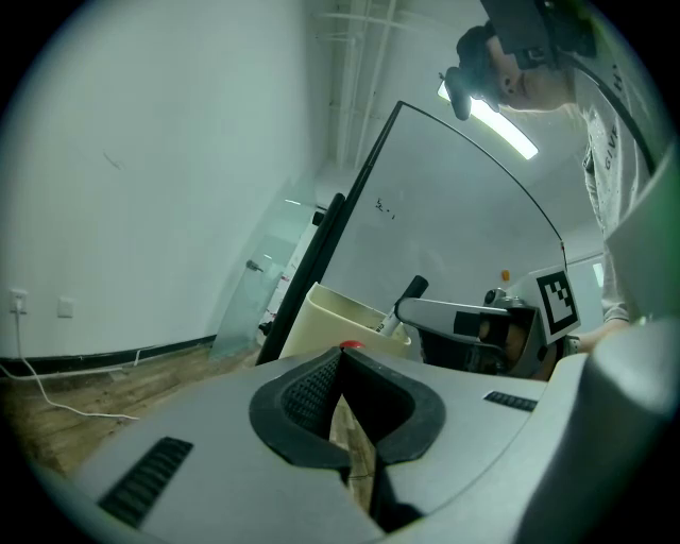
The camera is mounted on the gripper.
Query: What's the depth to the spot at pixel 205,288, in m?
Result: 1.259
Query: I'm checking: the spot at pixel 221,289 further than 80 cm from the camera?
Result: yes
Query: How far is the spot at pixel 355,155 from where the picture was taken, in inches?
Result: 95.3
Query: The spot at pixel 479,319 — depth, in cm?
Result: 11.2
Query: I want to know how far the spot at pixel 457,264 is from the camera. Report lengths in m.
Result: 0.299
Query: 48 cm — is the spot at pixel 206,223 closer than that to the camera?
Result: no
